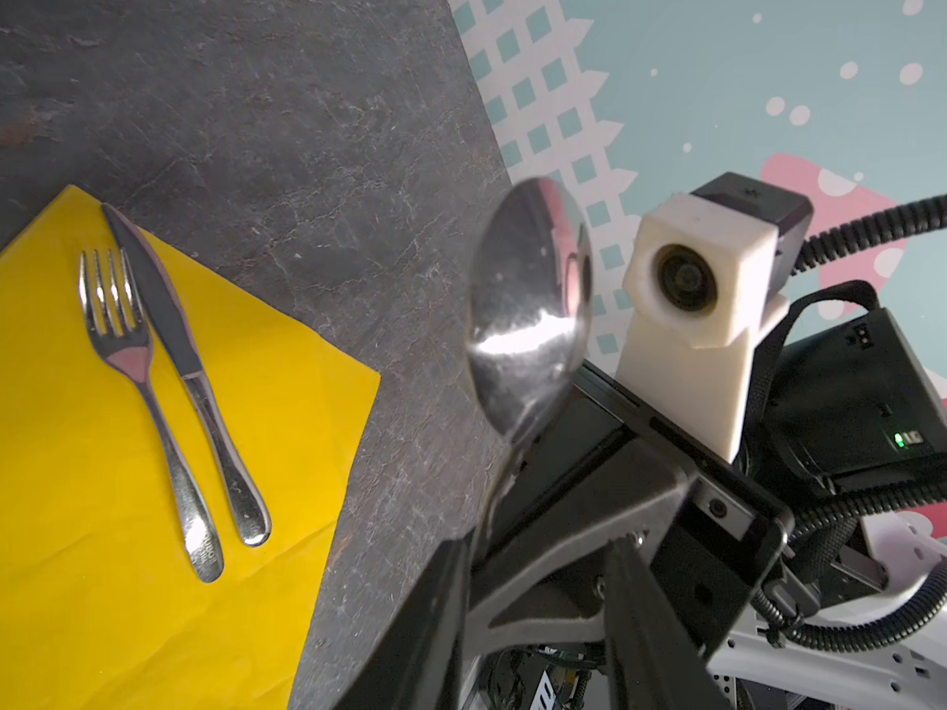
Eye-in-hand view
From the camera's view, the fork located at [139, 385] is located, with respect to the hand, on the left.
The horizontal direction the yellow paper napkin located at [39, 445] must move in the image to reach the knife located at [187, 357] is right.
